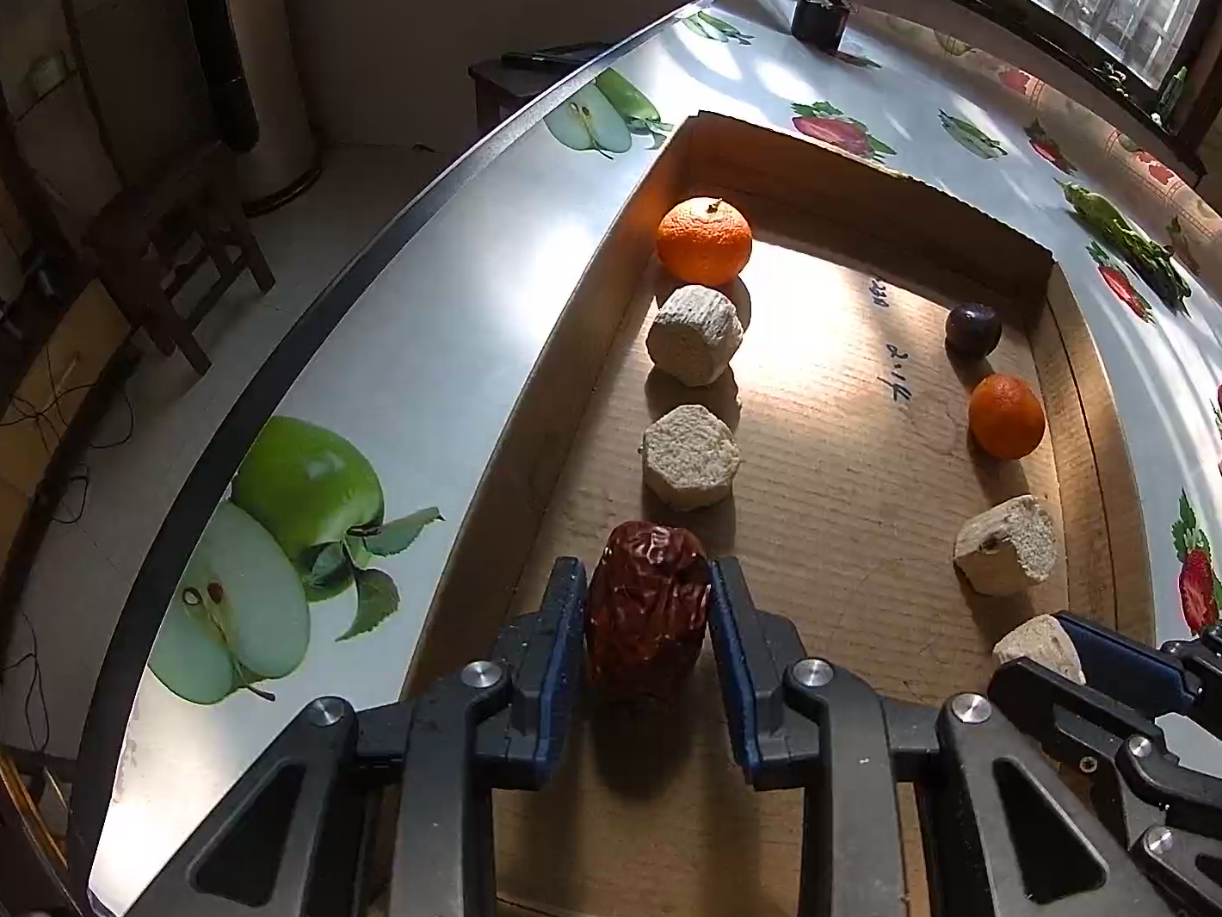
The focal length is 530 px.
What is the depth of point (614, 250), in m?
0.163
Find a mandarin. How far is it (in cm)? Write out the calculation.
Position in the image: (703, 240)
Opposite edges: (655, 237), (752, 246)
Size in the image = √((752 - 655)² + (246 - 237)²) = 97 px
True size ≈ 3.6 cm
Distance from the camera = focal length × true size / size in the image = 530 × 3.6 / 97 = 19.7 cm
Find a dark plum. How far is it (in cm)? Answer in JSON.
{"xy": [973, 329], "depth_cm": 18.8}
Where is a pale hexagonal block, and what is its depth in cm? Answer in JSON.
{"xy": [691, 455], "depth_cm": 14.0}
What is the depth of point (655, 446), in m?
0.142
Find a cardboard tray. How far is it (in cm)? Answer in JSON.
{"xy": [856, 196], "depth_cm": 22.1}
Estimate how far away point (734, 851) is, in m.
0.103
